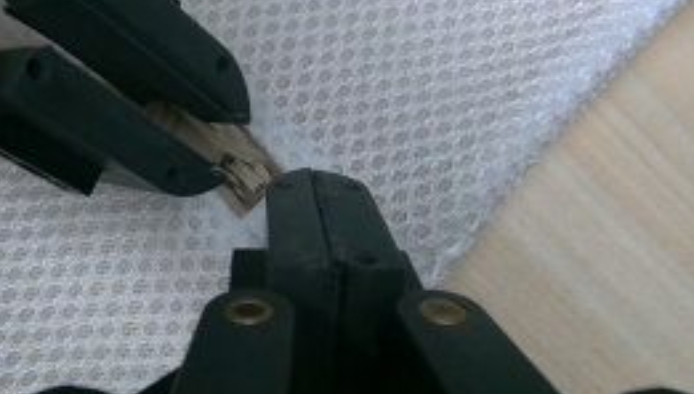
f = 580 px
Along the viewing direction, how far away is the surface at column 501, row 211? approximately 12.0 centimetres
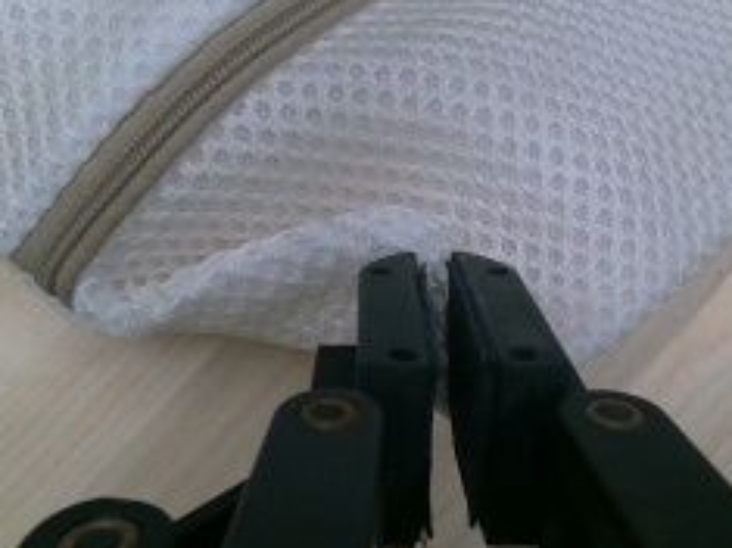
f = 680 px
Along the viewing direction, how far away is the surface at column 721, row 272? approximately 13.9 centimetres
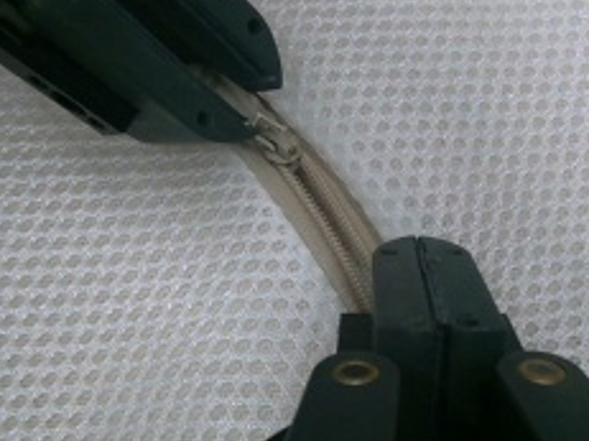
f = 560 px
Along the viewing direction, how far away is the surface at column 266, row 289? approximately 11.4 centimetres
